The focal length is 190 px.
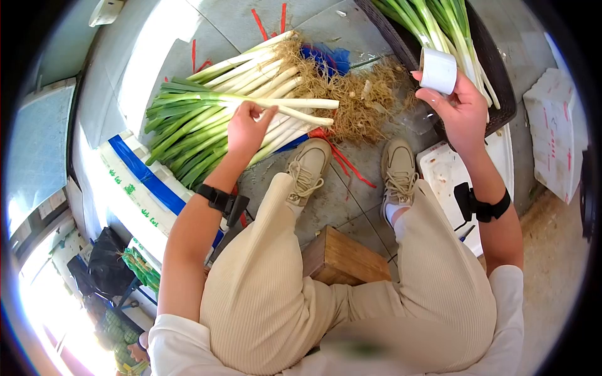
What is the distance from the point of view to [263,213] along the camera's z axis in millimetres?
312

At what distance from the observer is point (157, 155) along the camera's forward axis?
470 mm

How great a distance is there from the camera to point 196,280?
0.238 m

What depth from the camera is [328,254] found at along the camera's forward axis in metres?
0.532

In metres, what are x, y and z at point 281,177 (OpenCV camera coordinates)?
(-0.038, -0.034, 0.371)

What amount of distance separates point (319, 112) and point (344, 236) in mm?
420

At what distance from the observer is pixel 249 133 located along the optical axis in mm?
354

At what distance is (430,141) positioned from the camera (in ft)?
1.598

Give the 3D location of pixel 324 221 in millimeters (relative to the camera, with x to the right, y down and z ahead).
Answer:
(81, 90, 659)

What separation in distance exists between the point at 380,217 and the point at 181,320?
61.8 centimetres

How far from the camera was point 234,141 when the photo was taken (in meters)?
0.359

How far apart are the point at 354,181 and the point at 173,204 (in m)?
0.568

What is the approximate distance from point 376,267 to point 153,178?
2.651ft

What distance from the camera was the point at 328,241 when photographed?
0.583 meters

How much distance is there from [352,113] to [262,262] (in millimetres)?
407

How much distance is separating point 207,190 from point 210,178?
0.026m

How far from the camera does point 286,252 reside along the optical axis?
12.10 inches

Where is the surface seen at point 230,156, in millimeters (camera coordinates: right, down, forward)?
(-141, -76, 361)
